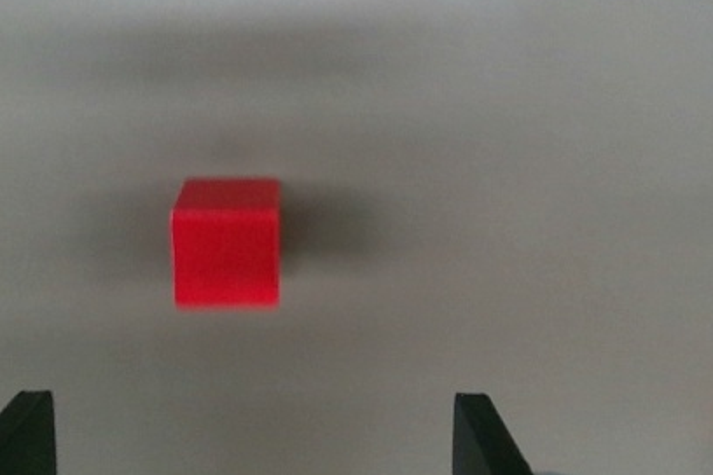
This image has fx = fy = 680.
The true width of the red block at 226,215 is 5 cm.
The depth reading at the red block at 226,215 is 31 cm.
